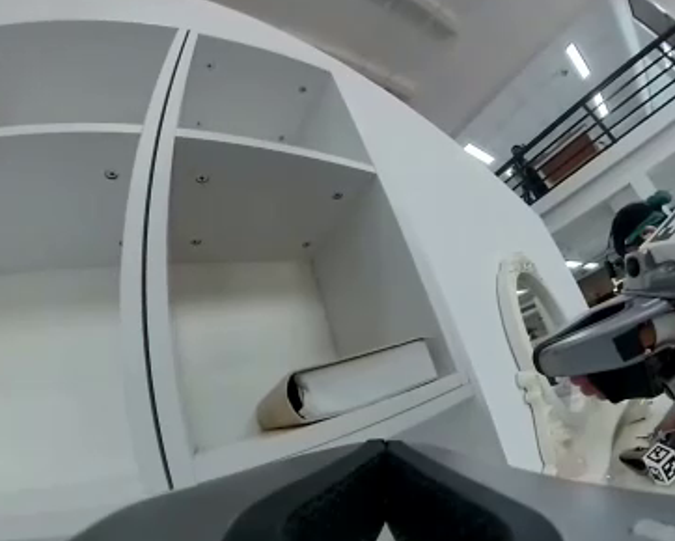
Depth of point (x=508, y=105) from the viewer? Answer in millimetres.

It's about 4361 mm away.

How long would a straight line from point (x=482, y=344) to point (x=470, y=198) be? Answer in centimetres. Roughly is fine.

approx 74 cm

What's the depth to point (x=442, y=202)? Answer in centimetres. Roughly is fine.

Maybe 100 cm.

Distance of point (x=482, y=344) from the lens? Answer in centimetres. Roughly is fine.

69 cm from the camera.

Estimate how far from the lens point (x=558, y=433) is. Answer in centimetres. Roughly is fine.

Maybe 60 cm.

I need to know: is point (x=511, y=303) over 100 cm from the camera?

no

